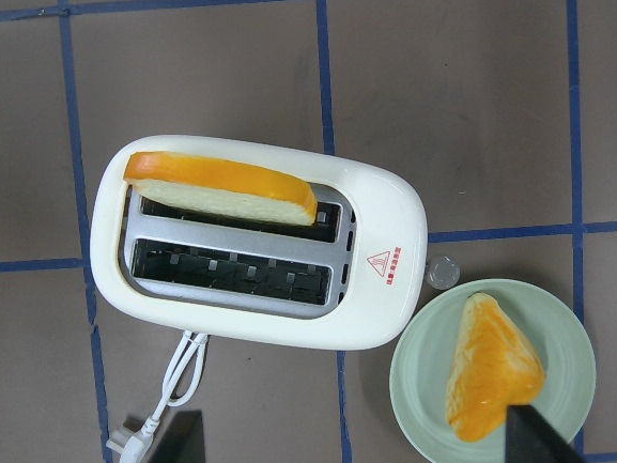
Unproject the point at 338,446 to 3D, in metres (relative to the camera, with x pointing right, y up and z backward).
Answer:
(0.031, -0.220, -0.503)

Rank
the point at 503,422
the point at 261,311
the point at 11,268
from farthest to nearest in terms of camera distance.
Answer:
the point at 11,268 → the point at 503,422 → the point at 261,311

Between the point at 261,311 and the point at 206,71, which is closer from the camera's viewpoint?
the point at 261,311

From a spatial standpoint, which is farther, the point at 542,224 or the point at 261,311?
the point at 542,224

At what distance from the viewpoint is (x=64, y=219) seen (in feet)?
1.605

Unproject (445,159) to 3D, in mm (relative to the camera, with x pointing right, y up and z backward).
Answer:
(133, 70, -480)

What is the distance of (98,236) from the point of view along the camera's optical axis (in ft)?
1.050

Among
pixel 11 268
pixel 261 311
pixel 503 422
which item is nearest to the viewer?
pixel 261 311

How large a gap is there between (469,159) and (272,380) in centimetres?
29.4

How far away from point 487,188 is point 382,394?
9.07 inches

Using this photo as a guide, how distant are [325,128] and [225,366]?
0.256 m

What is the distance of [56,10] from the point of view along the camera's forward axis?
0.473 meters

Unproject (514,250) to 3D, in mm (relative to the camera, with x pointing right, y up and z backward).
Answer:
(205, -19, -486)

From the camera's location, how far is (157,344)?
499 millimetres

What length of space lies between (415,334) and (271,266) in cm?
21.0

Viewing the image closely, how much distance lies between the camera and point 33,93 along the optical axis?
0.479 m

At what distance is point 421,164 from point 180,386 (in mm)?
327

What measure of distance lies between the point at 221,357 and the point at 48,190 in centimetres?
23.6

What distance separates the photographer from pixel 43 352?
1.647 ft

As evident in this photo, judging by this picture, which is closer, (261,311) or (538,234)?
(261,311)

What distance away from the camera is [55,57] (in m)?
0.476

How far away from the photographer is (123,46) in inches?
18.68

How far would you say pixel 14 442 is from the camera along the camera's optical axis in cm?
51.1
